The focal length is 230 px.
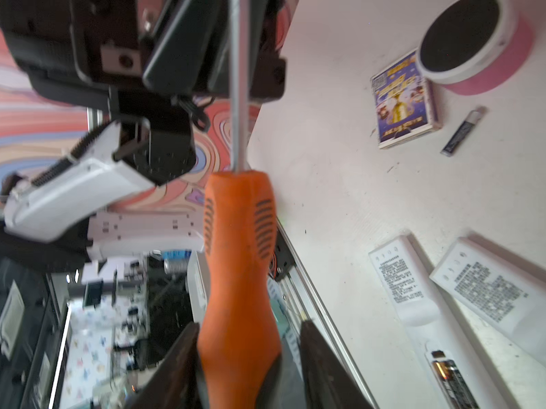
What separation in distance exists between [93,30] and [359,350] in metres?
0.402

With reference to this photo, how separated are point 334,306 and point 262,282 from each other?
340 mm

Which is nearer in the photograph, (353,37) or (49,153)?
(353,37)

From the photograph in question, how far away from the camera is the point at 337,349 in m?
0.358

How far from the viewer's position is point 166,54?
78 millimetres

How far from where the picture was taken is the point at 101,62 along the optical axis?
0.094 meters

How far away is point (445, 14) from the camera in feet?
0.698

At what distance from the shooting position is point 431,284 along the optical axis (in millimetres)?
253

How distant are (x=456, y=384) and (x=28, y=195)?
47.2 centimetres

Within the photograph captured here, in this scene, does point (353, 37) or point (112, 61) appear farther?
point (353, 37)

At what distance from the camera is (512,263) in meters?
0.215

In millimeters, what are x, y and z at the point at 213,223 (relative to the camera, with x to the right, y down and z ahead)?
(-17, 5, 62)

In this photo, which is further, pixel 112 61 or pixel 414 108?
pixel 414 108

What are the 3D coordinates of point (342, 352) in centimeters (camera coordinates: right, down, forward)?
(10.1, 20.6, 35.1)

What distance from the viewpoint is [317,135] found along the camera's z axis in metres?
0.415

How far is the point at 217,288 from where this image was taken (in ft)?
0.214

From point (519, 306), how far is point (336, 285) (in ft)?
0.647
